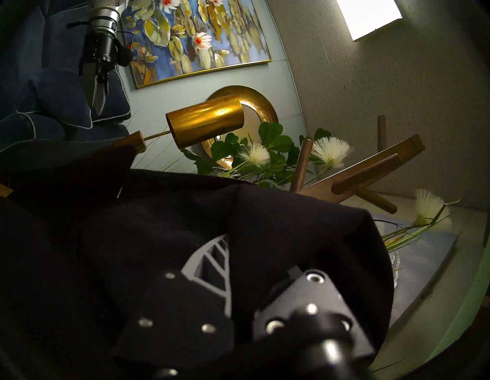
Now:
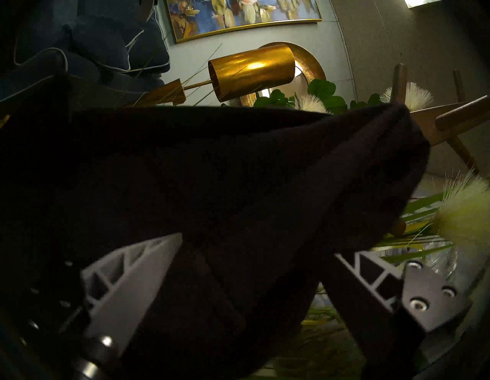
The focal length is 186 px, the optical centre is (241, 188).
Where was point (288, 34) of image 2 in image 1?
[241, 76]
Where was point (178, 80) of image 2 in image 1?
[138, 132]
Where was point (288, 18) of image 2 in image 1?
[240, 62]
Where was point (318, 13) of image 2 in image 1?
[268, 54]
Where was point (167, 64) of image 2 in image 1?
[128, 113]
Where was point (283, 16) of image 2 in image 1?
[236, 60]
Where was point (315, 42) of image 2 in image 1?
[266, 83]
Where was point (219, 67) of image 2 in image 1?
[174, 120]
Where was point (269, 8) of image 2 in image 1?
[223, 53]
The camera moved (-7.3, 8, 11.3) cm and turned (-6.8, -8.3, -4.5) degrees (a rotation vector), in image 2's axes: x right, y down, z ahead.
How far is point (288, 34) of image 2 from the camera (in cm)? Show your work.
Match in image 1: (241, 76)
Lens distortion: too large to triangulate
Estimated depth ≈ 135.4 cm
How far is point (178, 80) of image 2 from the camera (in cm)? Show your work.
Match in image 1: (138, 132)
Lens distortion: too large to triangulate
Estimated depth ≈ 87.0 cm
